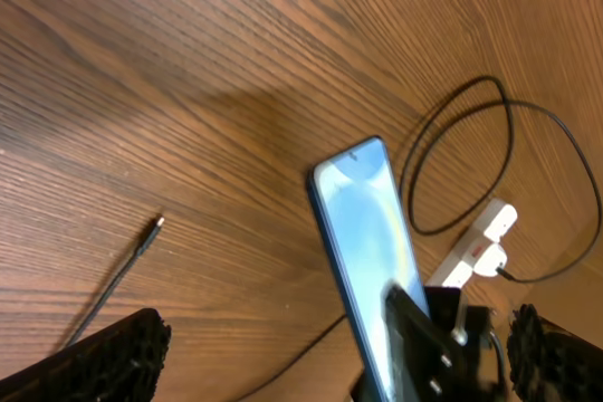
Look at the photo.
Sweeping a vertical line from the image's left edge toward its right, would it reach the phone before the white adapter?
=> yes
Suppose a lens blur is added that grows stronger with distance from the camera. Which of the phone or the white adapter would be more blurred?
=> the white adapter
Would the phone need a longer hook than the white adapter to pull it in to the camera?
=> no
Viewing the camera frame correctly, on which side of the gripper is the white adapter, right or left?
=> right
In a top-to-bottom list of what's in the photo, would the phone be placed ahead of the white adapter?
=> yes
